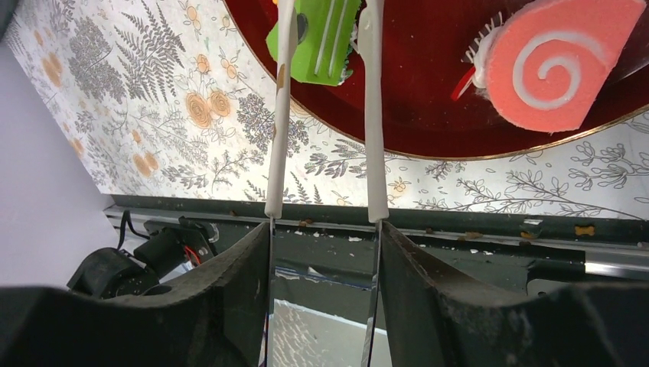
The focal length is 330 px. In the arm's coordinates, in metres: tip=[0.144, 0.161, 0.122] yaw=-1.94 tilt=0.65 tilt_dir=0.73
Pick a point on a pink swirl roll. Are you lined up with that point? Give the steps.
Pink swirl roll: pixel (559, 42)
Spot straight below the gripper: (406, 148)
Error right in the image ≈ 0.063 m
Error up in the image ≈ 0.073 m
Image right, in the arm's axes = (cos(yaw), sin(yaw)) = (cos(-1.94), sin(-1.94)) = (-0.361, -0.933)
Image up, in the arm's axes = (-sin(yaw), cos(yaw)) = (0.933, -0.361)
Move = error right × image right + error up × image up = 0.063 × (-0.361, -0.933) + 0.073 × (0.933, -0.361) = (0.045, -0.085) m
New position = tip + move = (0.144, 0.161) + (0.045, -0.085) = (0.189, 0.076) m
Length of the move = √(0.045² + (-0.085)²) = 0.096 m
Lined up (within 0.02 m)? 0.096 ≥ 0.02, so no
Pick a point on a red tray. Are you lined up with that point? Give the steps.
Red tray: pixel (435, 128)
Spot straight below the gripper: (406, 148)
Error right in the image ≈ 0.010 m
Error up in the image ≈ 0.009 m
Image right, in the arm's axes = (cos(yaw), sin(yaw)) = (cos(-1.94), sin(-1.94)) = (-0.361, -0.933)
Image up, in the arm's axes = (-sin(yaw), cos(yaw)) = (0.933, -0.361)
Move = error right × image right + error up × image up = 0.010 × (-0.361, -0.933) + 0.009 × (0.933, -0.361) = (0.005, -0.013) m
New position = tip + move = (0.144, 0.161) + (0.005, -0.013) = (0.149, 0.148) m
Length of the move = √(0.005² + (-0.013)²) = 0.014 m
Lined up (within 0.02 m)? 0.014 < 0.02, so yes
